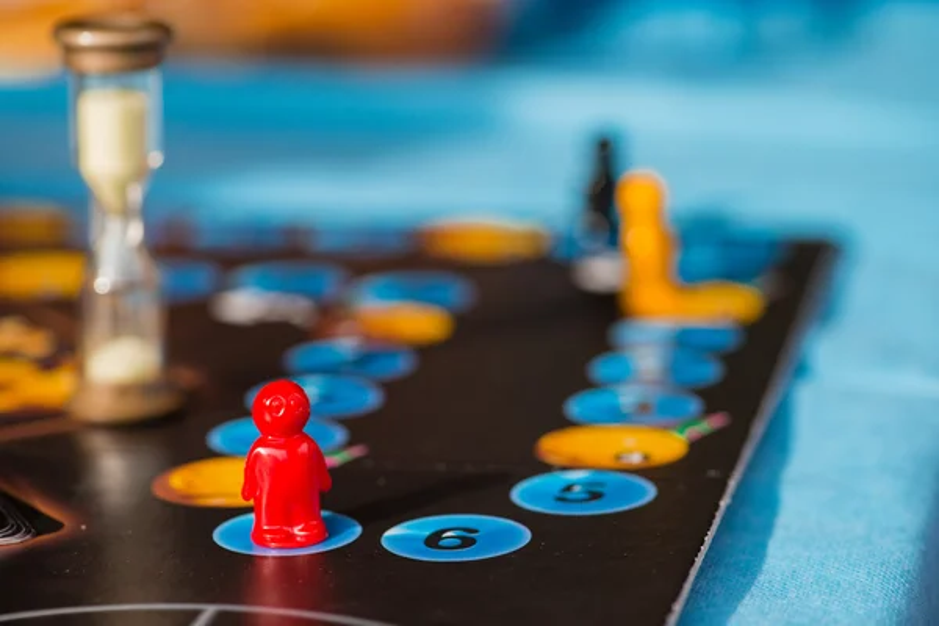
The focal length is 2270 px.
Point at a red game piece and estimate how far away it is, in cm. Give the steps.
Pixel: (285, 470)
Edge pixels: (279, 381), (290, 546)
Size in the image = √((290 − 279)² + (546 − 381)²) = 165 px
Actual size ≈ 3.0 cm
Distance from the camera = focal length × actual size / size in the image = 2270 × 3.0 / 165 = 41.3 cm
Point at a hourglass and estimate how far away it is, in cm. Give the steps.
Pixel: (118, 215)
Edge pixels: (111, 17), (124, 421)
Size in the image = √((124 − 111)² + (421 − 17)²) = 404 px
Actual size ≈ 8.5 cm
Distance from the camera = focal length × actual size / size in the image = 2270 × 8.5 / 404 = 47.8 cm
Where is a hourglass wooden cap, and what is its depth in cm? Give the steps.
Pixel: (113, 43)
Edge pixels: (60, 44), (168, 43)
Size in the image = √((168 − 60)² + (44 − 43)²) = 108 px
Actual size ≈ 2.2 cm
Distance from the camera = focal length × actual size / size in the image = 2270 × 2.2 / 108 = 46.2 cm
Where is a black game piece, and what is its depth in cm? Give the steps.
Pixel: (603, 194)
Edge pixels: (604, 138), (608, 244)
Size in the image = √((608 − 604)² + (244 − 138)²) = 106 px
Actual size ≈ 2.8 cm
Distance from the camera = focal length × actual size / size in the image = 2270 × 2.8 / 106 = 60.0 cm
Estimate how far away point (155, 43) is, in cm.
47.4
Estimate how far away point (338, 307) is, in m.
0.584
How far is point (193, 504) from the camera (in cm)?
43.4
